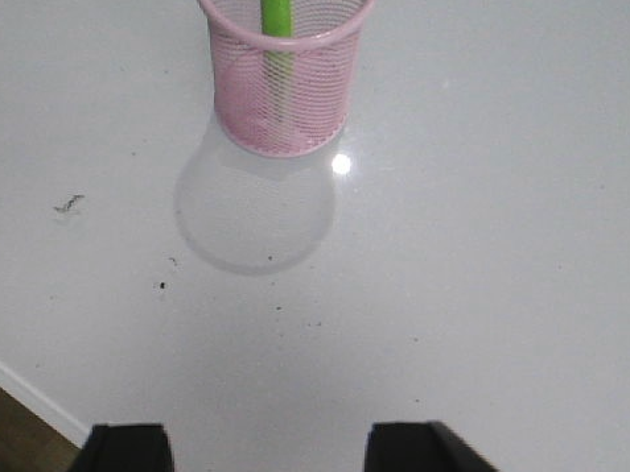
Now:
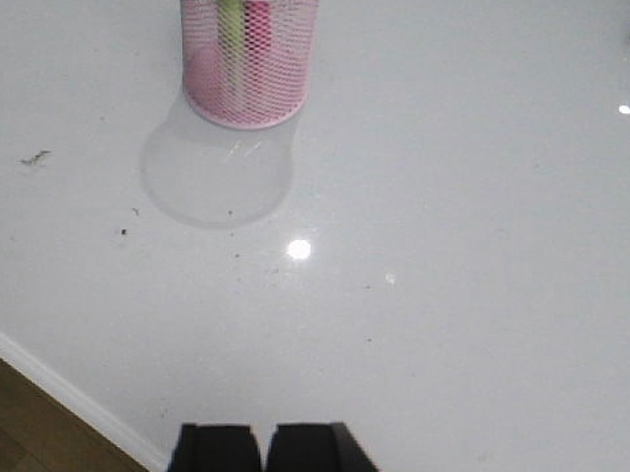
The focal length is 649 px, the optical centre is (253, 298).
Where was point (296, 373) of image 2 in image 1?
[342, 437]
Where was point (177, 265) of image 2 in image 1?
[218, 320]
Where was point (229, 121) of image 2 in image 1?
[265, 151]
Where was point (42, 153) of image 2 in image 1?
[75, 198]
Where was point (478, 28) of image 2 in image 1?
[540, 13]
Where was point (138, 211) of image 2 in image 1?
[175, 260]
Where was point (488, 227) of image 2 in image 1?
[545, 261]
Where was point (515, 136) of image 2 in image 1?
[578, 149]
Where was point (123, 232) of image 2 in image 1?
[162, 286]
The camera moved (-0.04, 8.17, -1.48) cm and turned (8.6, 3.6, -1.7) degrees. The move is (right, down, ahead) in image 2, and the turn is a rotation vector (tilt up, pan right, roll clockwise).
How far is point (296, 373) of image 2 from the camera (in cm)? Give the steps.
Same point in image 1: (342, 437)
Lens distortion: small
With the camera's turn undone = (342, 437) rotated by (-8.6, -3.6, 1.7) degrees = (298, 544)
Disparity in y = 544 - 373 = 171 px
Pixels from centre = 544 - 298 = 246 px
Depth = (focal length * move down - pixels from centre * move ahead) / disparity = (649 * 8.17 - 246 * (-1.48)) / 171 = (5302.33 - (-364.08)) / 171 = 5666.41 / 171 = 33.1 cm
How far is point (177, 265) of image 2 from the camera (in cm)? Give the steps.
Same point in image 1: (218, 320)
Lens distortion: small
With the camera's turn undone = (218, 320) rotated by (-8.6, -3.6, 1.7) degrees = (174, 417)
Disparity in y = 417 - 265 = 152 px
Pixels from centre = 417 - 298 = 119 px
Depth = (focal length * move down - pixels from centre * move ahead) / disparity = (649 * 8.17 - 119 * (-1.48)) / 152 = (5302.33 - (-176.12)) / 152 = 5478.45 / 152 = 36.0 cm
